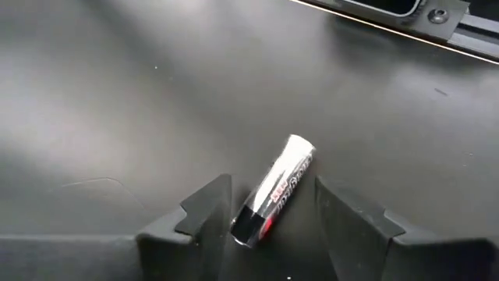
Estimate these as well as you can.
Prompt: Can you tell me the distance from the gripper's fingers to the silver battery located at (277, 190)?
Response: 0.8 cm, roughly.

